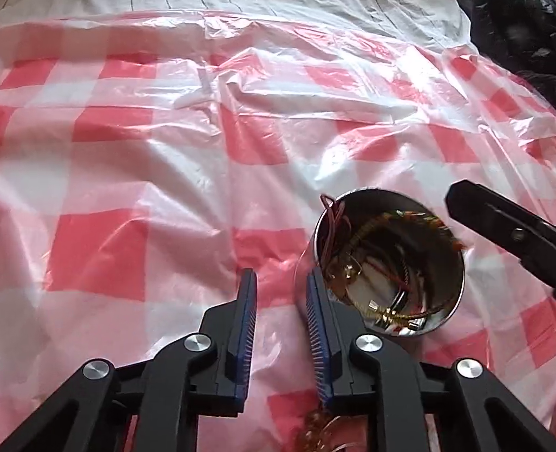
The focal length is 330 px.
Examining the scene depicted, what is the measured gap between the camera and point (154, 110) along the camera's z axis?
231 mm

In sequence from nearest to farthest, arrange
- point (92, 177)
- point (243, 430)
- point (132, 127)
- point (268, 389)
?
point (243, 430), point (268, 389), point (92, 177), point (132, 127)

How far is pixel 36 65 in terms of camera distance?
24.8 cm

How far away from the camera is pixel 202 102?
251mm

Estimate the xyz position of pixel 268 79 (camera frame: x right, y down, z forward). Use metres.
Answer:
(-0.010, -0.145, 0.310)

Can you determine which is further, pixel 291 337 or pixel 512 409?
pixel 291 337

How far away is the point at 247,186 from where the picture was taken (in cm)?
23.4

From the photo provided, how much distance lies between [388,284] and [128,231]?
161 millimetres

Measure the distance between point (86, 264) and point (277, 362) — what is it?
116 mm

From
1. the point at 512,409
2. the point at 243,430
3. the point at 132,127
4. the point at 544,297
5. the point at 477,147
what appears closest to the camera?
the point at 512,409

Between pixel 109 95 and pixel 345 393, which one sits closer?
pixel 345 393

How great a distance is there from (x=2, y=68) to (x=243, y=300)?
362mm

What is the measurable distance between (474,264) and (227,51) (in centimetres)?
32.2

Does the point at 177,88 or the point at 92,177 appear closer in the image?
the point at 92,177

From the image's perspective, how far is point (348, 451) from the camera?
6.00 inches

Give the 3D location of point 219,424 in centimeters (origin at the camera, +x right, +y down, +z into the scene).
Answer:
(-2.7, 9.5, 13.8)

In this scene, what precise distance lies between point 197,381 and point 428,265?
174 mm

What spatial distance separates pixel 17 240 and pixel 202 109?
0.168 m

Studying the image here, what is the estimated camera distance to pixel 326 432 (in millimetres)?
156

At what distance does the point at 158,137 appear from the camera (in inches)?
8.23

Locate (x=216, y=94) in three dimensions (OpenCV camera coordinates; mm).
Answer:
(-52, -110, 263)

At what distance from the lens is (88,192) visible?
6.99 inches

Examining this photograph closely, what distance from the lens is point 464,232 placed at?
9.93 inches
